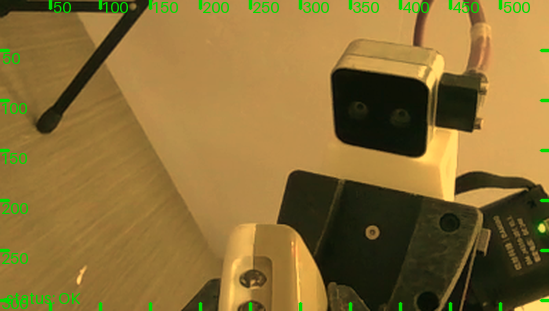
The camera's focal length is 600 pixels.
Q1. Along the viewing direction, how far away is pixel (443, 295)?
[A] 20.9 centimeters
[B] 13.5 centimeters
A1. [A]

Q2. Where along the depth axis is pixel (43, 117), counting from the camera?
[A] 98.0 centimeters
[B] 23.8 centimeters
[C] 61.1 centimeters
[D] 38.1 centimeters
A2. [C]

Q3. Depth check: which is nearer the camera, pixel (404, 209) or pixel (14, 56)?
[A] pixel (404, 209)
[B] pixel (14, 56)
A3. [A]

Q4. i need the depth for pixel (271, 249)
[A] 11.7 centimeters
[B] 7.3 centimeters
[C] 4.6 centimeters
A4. [A]

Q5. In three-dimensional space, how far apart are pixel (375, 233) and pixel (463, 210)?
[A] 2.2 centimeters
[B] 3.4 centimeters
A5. [B]

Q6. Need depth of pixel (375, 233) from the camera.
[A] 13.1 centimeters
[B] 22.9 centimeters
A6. [B]

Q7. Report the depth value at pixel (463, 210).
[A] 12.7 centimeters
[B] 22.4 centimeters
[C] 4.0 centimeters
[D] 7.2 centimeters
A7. [B]

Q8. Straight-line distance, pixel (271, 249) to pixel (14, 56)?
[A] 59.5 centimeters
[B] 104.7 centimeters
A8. [A]

